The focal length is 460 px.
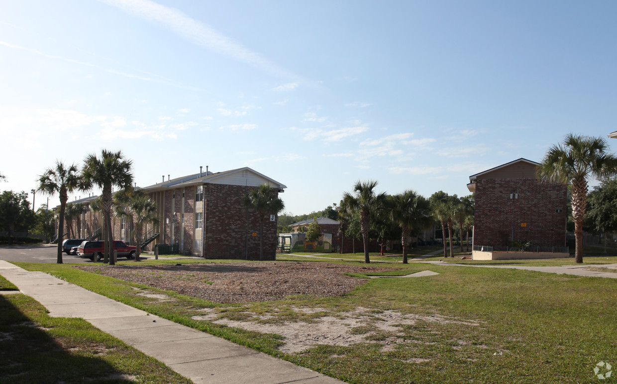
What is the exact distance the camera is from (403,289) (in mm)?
14602

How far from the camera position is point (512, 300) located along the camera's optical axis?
11656mm

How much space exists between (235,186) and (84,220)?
44172 millimetres

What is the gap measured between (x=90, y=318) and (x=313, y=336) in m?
4.52

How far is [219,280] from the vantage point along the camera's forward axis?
17.0 meters

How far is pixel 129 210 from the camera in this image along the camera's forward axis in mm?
54125

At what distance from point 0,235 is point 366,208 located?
240 ft

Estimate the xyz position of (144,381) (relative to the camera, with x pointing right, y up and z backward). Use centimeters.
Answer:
(-186, -215, -516)

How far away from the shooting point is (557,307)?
34.4 ft

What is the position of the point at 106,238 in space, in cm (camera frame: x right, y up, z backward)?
(-1496, -347, -3381)

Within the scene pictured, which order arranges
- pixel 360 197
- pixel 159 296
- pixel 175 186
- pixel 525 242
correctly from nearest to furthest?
pixel 159 296 < pixel 360 197 < pixel 525 242 < pixel 175 186

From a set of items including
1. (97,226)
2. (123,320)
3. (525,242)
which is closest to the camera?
(123,320)

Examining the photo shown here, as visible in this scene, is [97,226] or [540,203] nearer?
[540,203]

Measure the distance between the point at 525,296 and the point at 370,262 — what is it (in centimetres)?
2078

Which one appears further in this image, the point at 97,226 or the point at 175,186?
the point at 97,226

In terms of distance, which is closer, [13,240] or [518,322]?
[518,322]

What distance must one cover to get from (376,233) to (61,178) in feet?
112

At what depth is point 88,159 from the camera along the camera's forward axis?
26609 millimetres

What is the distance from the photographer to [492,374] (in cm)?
554

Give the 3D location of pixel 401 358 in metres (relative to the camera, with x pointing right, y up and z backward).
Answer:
(1.29, -2.30, -6.30)

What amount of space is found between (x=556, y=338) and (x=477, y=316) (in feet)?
7.37

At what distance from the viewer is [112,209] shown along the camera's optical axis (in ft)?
180

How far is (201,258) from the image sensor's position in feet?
130
